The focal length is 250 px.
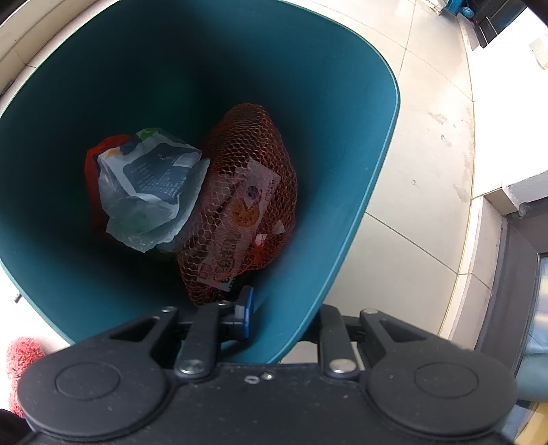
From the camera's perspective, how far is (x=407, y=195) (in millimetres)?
423

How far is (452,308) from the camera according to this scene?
38.9 cm

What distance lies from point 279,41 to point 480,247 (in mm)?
520

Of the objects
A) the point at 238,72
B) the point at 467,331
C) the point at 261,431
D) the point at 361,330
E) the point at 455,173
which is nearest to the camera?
the point at 261,431

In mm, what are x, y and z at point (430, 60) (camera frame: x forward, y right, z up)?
(527, 496, 541)

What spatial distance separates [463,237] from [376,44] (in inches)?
21.21

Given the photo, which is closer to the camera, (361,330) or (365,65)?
(361,330)

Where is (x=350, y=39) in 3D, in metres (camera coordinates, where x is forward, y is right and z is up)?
(0.116, 0.049, 0.121)

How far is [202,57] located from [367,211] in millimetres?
339

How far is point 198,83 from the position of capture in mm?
209

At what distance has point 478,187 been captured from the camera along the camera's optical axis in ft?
1.423

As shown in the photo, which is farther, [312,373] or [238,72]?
[238,72]

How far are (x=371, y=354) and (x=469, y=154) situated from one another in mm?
670

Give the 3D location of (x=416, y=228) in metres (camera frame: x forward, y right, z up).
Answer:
(0.415, 0.270, 0.015)

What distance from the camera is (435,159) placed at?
450mm

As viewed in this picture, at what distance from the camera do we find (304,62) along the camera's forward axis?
15.6 cm

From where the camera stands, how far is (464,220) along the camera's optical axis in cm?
43.9

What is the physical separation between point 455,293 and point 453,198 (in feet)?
0.660

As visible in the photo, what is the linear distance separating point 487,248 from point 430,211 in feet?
0.555

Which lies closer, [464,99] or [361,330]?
[361,330]

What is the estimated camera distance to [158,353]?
6.6 centimetres

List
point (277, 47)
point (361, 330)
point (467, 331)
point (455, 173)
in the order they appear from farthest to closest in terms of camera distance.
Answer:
point (455, 173), point (467, 331), point (277, 47), point (361, 330)

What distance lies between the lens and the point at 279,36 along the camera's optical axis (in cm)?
14.1
